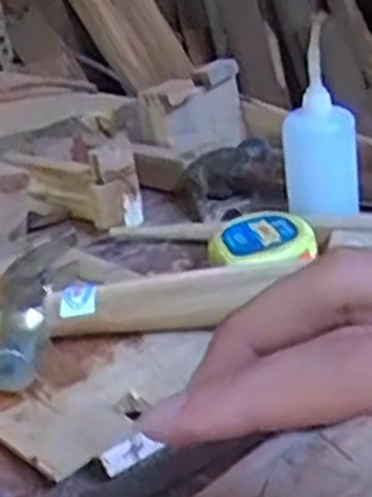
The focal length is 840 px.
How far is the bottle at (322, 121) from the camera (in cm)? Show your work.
Edges: (314, 15), (327, 216)
Real size ≈ 13.7 cm
Apparent size = sqrt((327 - 314)^2 + (216 - 15)^2) = 201 px
Distance from the camera = focal length * real size / apparent size = 840 * 13.7 / 201 = 57.3 cm
